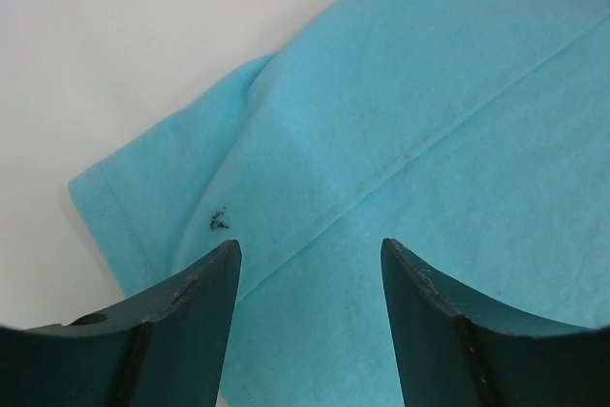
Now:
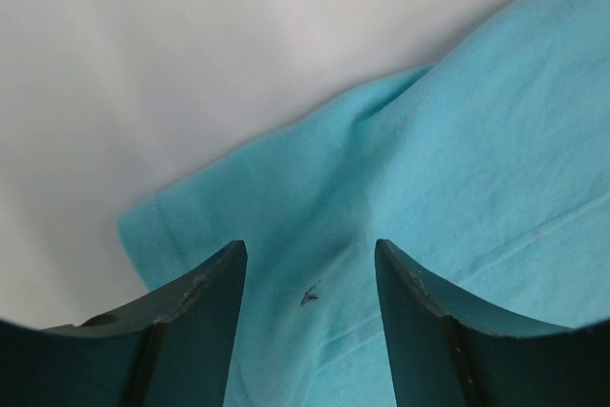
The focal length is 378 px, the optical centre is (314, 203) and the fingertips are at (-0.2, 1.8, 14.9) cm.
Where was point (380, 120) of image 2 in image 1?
[258, 84]
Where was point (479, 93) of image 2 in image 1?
[329, 54]
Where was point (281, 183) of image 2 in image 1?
[192, 141]
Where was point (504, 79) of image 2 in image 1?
[346, 42]
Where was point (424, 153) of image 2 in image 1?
[298, 105]
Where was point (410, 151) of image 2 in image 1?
[286, 104]
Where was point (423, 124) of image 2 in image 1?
[292, 82]
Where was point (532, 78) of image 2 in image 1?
[367, 39]
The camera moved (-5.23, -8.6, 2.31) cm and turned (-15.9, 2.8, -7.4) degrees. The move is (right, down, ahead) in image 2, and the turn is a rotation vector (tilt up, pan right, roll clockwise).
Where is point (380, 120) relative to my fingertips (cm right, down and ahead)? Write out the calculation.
In image 1: (258, 84)
Lens distortion: small
Without the rotation = (258, 84) rotated by (15.9, -2.8, 7.4) degrees = (255, -56)
Shift in y = -56 - 120 = -176 px
Pixels from centre = -56 - 203 = -259 px
Depth = (focal length · move down - pixels from centre · move ahead) / shift = (378 · (-8.6) - (-259) · 2.31) / (-176) = (-3250.8 - (-598.29)) / (-176) = -2652.51 / (-176) = 15.1 cm
Right of the camera = (x - centre x) · depth / focal length = (380 - 314) · 15.1 / 378 = 2.6 cm
Down from the camera = (y - centre y) · depth / focal length = (120 - 203) · 15.1 / 378 = -3.3 cm
Offset = (right, down, depth) - fingertips = (2.6, -3.3, 15.1) - (-0.2, 1.8, 14.9) = (2.8, -5.1, 0.2) cm
Would the fingertips close on that exact spot? no
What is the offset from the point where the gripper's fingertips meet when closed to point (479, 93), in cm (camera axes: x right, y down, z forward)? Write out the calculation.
In image 1: (329, 54)
Lens distortion: small
Without the rotation = (329, 54) rotated by (15.9, -2.8, 7.4) degrees = (341, -83)
Shift in y = -83 - 93 = -176 px
Pixels from centre = -83 - 203 = -286 px
Depth = (focal length · move down - pixels from centre · move ahead) / shift = (378 · (-8.6) - (-286) · 2.31) / (-176) = (-3250.8 - (-660.66)) / (-176) = -2590.14 / (-176) = 14.7 cm
Right of the camera = (x - centre x) · depth / focal length = (479 - 314) · 14.7 / 378 = 6.4 cm
Down from the camera = (y - centre y) · depth / focal length = (93 - 203) · 14.7 / 378 = -4.3 cm
Offset = (right, down, depth) - fingertips = (6.4, -4.3, 14.7) - (-0.2, 1.8, 14.9) = (6.6, -6.1, -0.2) cm
Would the fingertips close on that exact spot? no
